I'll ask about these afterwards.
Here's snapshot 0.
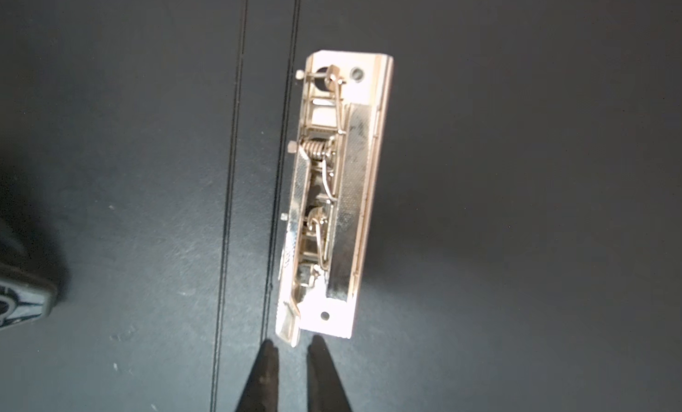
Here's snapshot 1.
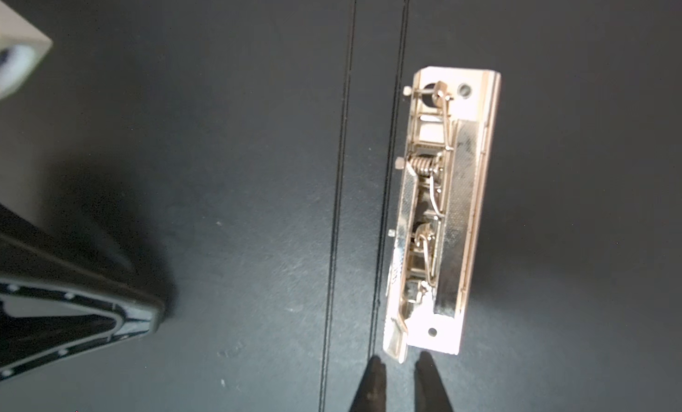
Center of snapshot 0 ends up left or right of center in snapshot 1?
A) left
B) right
B)

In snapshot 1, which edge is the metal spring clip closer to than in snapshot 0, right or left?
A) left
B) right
B)

